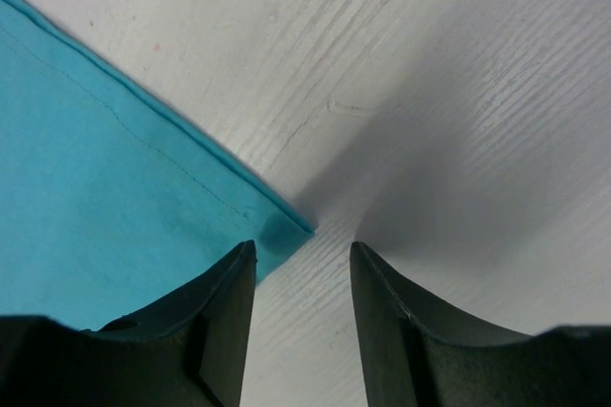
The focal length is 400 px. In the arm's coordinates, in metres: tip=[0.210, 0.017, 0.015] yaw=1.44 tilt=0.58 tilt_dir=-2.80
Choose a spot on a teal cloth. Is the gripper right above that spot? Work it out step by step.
Teal cloth: at (108, 202)
Spot straight below the gripper: (307, 243)
Gap right in the image ≈ -0.091 m
Gap up in the image ≈ 0.008 m
Image right, in the arm's axes = (cos(yaw), sin(yaw)) = (cos(1.44), sin(1.44)) = (0.130, 0.991)
Image up, in the arm's axes = (-sin(yaw), cos(yaw)) = (-0.991, 0.130)
Move = gap right · image right + gap up · image up = -0.091 · (0.130, 0.991) + 0.008 · (-0.991, 0.130) = (-0.020, -0.089) m
Target = tip + move = (0.210, 0.017) + (-0.020, -0.089) = (0.190, -0.072) m
Distance to move = √((-0.020)² + (-0.089)²) = 0.091 m
Lined up (within 0.02 m)? 0.091 ≥ 0.02, so no
